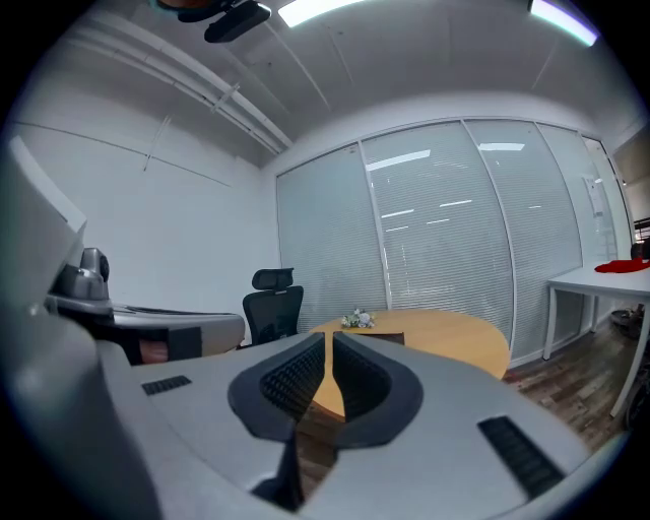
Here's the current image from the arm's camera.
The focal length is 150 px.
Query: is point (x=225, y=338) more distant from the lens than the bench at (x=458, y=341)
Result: nope
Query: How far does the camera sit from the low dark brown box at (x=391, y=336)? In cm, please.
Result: 52.2 cm
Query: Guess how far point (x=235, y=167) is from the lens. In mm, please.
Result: 1464 mm
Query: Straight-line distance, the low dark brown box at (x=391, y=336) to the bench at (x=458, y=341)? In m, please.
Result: 0.283 m
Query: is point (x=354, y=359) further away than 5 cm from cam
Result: yep
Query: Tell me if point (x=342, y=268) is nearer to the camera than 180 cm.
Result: yep
